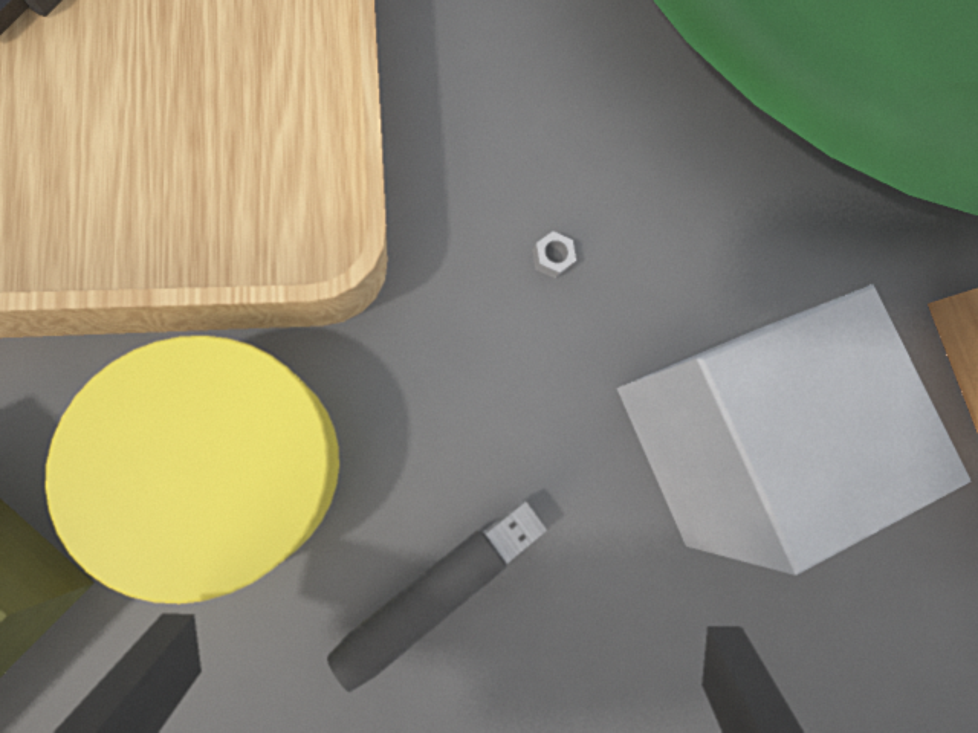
Prompt: Tool tip moves 40 millimeters along its heading. Still short of the plug located at column 431, row 597 afterwards?
Response: No.

Prompt: Which direction and how far sideways to align the fingertips with the cylinder?
Response: Left: 50 millimeters.

Prompt: How far does the hand have to reach forward to get level with the cylinder?
Response: About 14 millimeters.

Prompt: Closer to the jaws, the block located at column 795, row 437 or is it the nut?
Response: The block.

